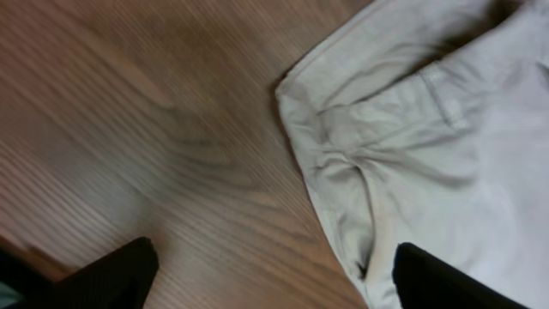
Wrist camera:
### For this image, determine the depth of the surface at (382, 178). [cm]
27.2 centimeters or so.

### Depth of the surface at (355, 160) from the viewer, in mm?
Depth: 265 millimeters.

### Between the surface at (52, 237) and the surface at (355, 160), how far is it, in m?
0.287 meters

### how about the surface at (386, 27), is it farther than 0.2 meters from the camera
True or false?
true

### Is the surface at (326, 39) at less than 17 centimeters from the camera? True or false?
false

